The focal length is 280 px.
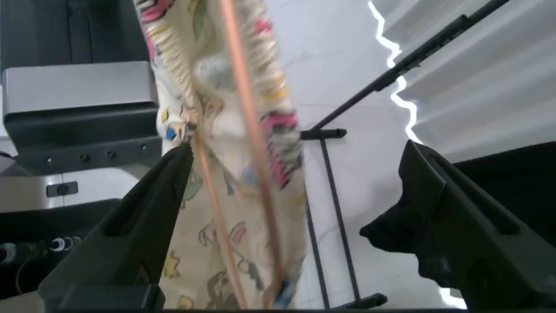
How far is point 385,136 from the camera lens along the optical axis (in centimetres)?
140.5

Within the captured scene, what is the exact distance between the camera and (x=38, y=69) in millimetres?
282

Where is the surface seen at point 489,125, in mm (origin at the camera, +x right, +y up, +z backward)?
(926, 133, -1201)

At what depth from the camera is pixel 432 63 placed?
1.426 m

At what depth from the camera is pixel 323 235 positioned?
1.156 metres

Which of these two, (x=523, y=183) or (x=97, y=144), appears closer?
(x=97, y=144)

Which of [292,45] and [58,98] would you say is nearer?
[58,98]

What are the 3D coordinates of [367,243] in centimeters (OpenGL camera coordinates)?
(39.5, -37.9, -121.9)

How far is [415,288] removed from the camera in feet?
4.039

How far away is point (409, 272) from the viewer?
1.244 m

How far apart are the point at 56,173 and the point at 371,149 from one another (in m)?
1.271

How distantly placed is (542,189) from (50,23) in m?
0.756

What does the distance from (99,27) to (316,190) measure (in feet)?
3.297

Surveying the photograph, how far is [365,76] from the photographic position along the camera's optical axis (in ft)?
4.772

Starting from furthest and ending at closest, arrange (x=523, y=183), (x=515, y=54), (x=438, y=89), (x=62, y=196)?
1. (x=438, y=89)
2. (x=515, y=54)
3. (x=523, y=183)
4. (x=62, y=196)

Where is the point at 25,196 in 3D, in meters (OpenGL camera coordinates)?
(-0.241, -0.039, -0.264)

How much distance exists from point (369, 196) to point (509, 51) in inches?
32.05

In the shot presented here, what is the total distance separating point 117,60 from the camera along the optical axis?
0.305 m

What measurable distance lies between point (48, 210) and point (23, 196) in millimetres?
26

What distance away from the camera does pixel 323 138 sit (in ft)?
4.160

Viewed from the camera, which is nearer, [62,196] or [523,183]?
[62,196]

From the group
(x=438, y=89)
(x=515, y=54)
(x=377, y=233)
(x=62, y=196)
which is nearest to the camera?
(x=62, y=196)

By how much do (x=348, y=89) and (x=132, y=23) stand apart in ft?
3.974
